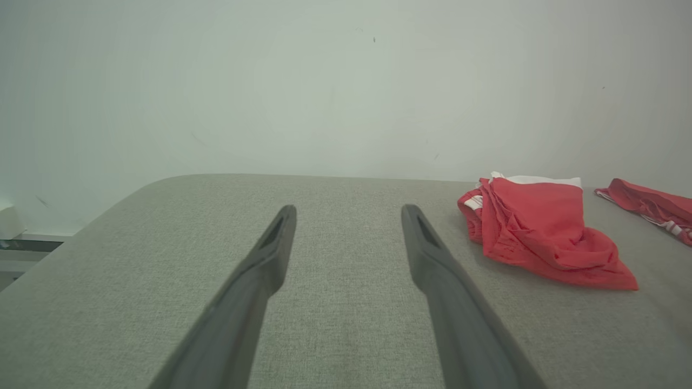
Of pixel (x=483, y=281) and pixel (x=85, y=202), nearest the camera position is pixel (x=483, y=281).
Taking pixel (x=415, y=312) as the reference, pixel (x=97, y=33) is farther away by 11.1 inches.
The camera sees pixel (x=588, y=62) at a depth of 22.9 inches.
Pixel (x=413, y=120) appears at a camera distance of 24.3 inches.
The distance from the camera to pixel (x=247, y=112) comes out to 23.3 inches.
